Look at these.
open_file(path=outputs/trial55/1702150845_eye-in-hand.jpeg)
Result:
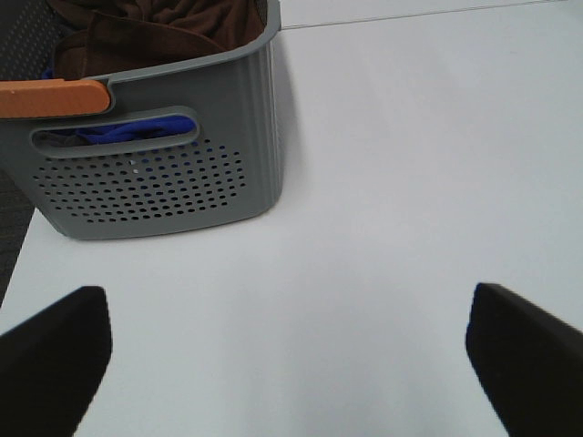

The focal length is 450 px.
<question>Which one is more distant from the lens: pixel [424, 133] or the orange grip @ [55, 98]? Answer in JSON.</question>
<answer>{"estimate": "pixel [424, 133]"}</answer>
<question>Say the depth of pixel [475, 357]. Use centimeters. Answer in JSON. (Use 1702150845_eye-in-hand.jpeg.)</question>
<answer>{"estimate_cm": 11.8}</answer>
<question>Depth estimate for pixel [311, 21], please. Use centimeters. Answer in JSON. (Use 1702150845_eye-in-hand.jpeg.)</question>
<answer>{"estimate_cm": 70.1}</answer>
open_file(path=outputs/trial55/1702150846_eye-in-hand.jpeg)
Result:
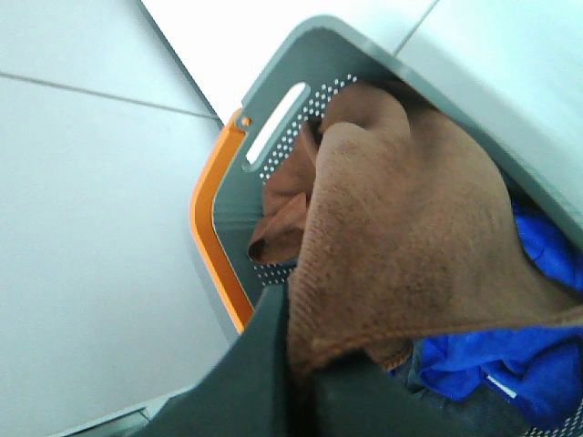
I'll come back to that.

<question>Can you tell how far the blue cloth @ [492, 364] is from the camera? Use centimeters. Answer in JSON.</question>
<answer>{"estimate_cm": 39.2}</answer>
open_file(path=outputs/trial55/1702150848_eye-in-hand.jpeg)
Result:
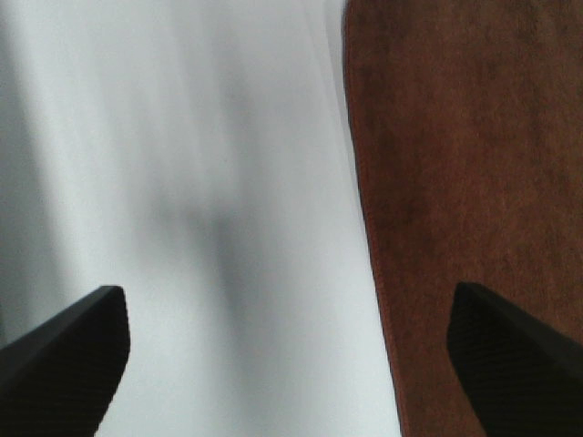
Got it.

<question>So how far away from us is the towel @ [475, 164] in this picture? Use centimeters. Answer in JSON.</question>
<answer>{"estimate_cm": 23.8}</answer>
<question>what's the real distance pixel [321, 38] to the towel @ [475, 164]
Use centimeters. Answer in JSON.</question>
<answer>{"estimate_cm": 10.4}</answer>
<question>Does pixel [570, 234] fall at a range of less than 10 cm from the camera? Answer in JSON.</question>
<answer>{"estimate": false}</answer>
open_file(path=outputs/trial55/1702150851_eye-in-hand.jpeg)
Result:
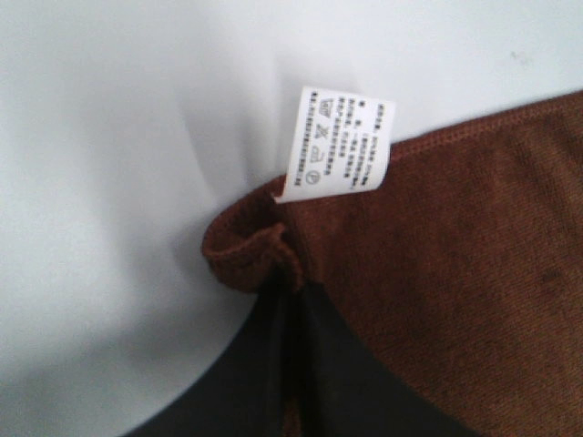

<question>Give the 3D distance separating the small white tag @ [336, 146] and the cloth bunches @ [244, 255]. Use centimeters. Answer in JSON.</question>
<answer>{"estimate_cm": 3.6}</answer>
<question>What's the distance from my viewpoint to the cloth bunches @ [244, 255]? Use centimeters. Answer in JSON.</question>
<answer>{"estimate_cm": 11.3}</answer>
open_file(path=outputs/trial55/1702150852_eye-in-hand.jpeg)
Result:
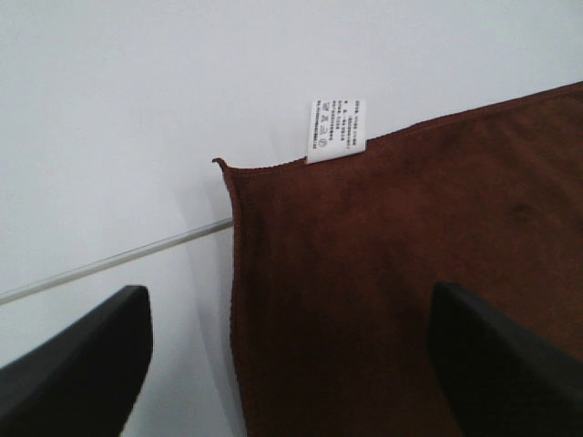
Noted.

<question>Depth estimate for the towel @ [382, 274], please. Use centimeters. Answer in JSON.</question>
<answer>{"estimate_cm": 18.9}</answer>
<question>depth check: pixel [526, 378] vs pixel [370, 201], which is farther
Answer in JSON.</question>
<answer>{"estimate": "pixel [370, 201]"}</answer>
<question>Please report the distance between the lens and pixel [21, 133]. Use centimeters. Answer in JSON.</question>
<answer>{"estimate_cm": 22.7}</answer>
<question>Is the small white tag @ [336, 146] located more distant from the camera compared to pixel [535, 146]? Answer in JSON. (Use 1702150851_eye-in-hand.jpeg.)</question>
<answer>{"estimate": false}</answer>
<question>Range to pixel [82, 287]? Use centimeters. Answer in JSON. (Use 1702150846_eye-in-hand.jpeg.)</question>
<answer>{"estimate_cm": 44.7}</answer>
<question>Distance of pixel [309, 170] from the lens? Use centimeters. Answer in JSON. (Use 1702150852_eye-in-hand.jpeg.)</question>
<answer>{"estimate_cm": 21.3}</answer>
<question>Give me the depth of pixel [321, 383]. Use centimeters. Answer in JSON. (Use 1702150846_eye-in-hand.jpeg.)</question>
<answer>{"estimate_cm": 7.3}</answer>
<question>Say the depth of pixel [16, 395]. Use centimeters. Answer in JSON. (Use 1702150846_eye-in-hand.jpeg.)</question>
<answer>{"estimate_cm": 35.5}</answer>
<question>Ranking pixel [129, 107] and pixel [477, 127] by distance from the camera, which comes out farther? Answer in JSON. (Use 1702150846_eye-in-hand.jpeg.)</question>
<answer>{"estimate": "pixel [129, 107]"}</answer>
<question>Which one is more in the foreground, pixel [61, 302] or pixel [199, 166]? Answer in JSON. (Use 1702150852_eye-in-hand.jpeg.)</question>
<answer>{"estimate": "pixel [61, 302]"}</answer>
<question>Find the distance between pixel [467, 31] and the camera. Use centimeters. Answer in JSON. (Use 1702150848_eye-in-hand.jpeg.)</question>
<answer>{"estimate_cm": 23.5}</answer>
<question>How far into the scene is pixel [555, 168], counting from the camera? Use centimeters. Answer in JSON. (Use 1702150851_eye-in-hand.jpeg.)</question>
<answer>{"estimate_cm": 14.5}</answer>
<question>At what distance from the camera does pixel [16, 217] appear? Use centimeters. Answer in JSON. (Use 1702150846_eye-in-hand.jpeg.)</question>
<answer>{"estimate_cm": 43.9}</answer>
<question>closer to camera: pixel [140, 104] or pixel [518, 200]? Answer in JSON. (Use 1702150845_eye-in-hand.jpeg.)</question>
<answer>{"estimate": "pixel [140, 104]"}</answer>
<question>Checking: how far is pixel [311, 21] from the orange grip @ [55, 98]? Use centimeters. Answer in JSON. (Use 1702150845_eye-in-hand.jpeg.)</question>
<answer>{"estimate_cm": 49.2}</answer>
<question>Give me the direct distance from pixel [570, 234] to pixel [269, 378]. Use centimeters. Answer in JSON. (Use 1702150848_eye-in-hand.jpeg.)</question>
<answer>{"estimate_cm": 17.7}</answer>
